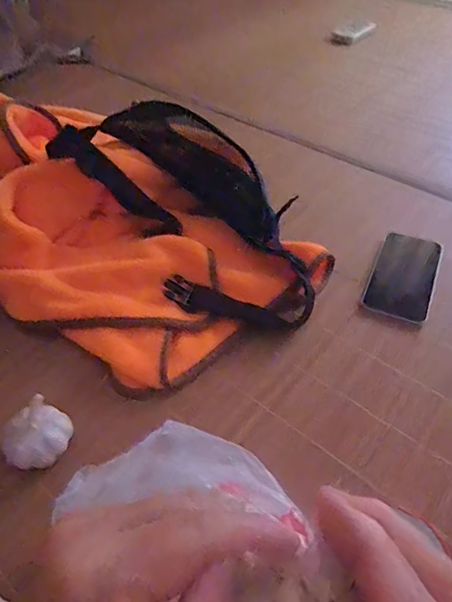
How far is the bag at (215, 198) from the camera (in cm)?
55.1
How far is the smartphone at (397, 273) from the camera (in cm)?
54.5
